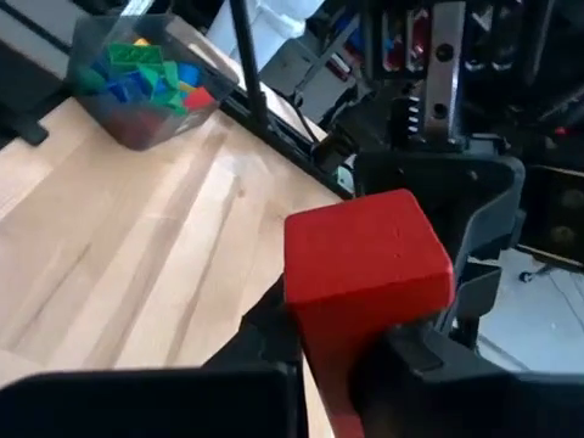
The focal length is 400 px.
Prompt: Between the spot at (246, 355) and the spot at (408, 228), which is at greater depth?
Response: The spot at (408, 228).

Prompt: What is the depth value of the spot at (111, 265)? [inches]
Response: The camera is 14.7 in from the spot at (111, 265).

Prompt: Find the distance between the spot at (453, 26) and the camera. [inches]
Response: Somewhere near 5.2 in.

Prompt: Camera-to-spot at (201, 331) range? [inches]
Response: Depth: 15.5 in.

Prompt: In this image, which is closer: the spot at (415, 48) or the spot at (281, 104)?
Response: The spot at (415, 48), it seems.

